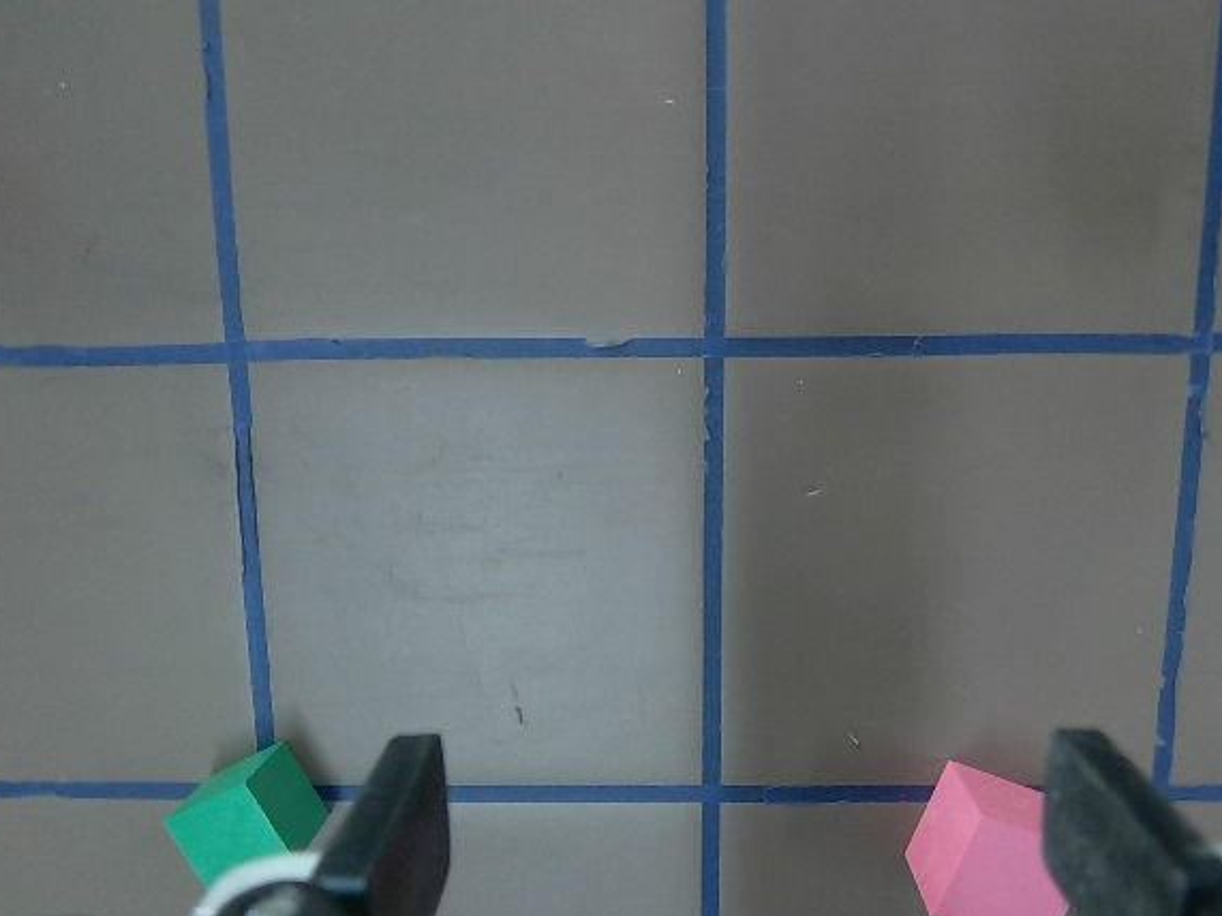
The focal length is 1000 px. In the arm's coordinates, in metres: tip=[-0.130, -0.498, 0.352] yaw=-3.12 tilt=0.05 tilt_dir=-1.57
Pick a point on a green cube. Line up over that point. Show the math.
Green cube: pixel (257, 807)
Spot straight below the gripper: (710, 478)
Error right in the picture: about -0.219 m
Error up in the picture: about -0.150 m
Picture right, in the arm's axes = (cos(yaw), sin(yaw)) = (cos(-3.12), sin(-3.12)) = (-1.000, -0.022)
Picture up, in the arm's axes = (-sin(yaw), cos(yaw)) = (0.022, -1.000)
Move = error right * picture right + error up * picture up = -0.219 * (-1.000, -0.022) + (-0.150) * (0.022, -1.000) = (0.216, 0.155) m
New position = tip + move = (-0.130, -0.498) + (0.216, 0.155) = (0.086, -0.343) m
Distance to move = sqrt(0.216^2 + 0.155^2) = 0.266 m
Lined up to begin with (within 0.02 m)? 0.266 >= 0.02, so no
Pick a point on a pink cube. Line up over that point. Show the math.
Pink cube: pixel (976, 857)
Spot straight below the gripper: (710, 478)
Error right in the picture: about 0.122 m
Error up in the picture: about -0.173 m
Picture right, in the arm's axes = (cos(yaw), sin(yaw)) = (cos(-3.12), sin(-3.12)) = (-1.000, -0.022)
Picture up, in the arm's axes = (-sin(yaw), cos(yaw)) = (0.022, -1.000)
Move = error right * picture right + error up * picture up = 0.122 * (-1.000, -0.022) + (-0.173) * (0.022, -1.000) = (-0.126, 0.170) m
New position = tip + move = (-0.130, -0.498) + (-0.126, 0.170) = (-0.256, -0.328) m
Distance to move = sqrt((-0.126)^2 + 0.170^2) = 0.212 m
Lined up to begin with (within 0.02 m)? 0.212 >= 0.02, so no
